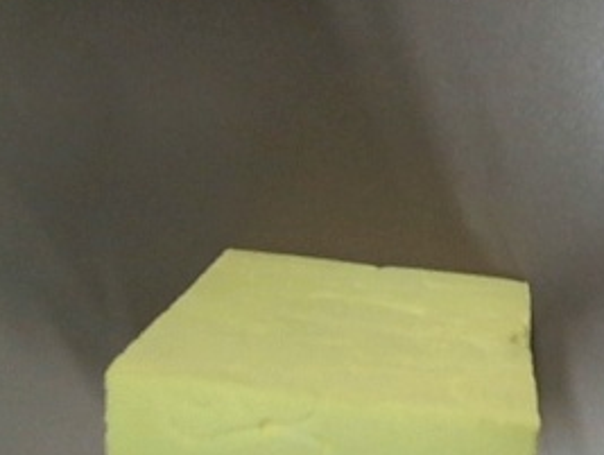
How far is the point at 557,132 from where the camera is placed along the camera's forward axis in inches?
6.28

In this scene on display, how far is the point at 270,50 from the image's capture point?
168 millimetres

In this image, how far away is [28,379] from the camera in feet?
0.662

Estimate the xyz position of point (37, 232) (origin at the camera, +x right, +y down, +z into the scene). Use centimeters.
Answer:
(-5.4, 0.1, 19.1)

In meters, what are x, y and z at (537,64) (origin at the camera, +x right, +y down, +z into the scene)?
(0.043, -0.030, 0.157)

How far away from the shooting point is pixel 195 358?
128 mm

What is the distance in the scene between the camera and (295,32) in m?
0.166

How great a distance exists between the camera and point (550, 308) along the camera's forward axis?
169 millimetres

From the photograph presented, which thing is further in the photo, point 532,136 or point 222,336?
point 532,136

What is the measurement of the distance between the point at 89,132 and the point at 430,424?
10.0 cm

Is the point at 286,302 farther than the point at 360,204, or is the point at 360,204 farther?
the point at 360,204

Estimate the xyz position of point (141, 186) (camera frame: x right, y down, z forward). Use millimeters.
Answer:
(-32, -8, 182)

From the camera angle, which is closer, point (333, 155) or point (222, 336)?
point (222, 336)

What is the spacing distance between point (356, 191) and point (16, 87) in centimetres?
7.1

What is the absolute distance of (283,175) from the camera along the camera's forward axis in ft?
0.573

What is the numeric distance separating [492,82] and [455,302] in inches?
1.63

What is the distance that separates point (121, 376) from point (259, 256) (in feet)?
0.189

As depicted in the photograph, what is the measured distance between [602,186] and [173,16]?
8.8 centimetres

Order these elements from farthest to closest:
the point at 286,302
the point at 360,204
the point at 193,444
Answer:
the point at 360,204
the point at 286,302
the point at 193,444

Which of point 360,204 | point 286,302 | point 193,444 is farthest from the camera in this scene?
point 360,204

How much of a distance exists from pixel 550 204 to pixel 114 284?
0.300 ft

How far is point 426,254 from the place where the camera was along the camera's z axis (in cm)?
17.2

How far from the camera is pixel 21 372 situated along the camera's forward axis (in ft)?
0.662
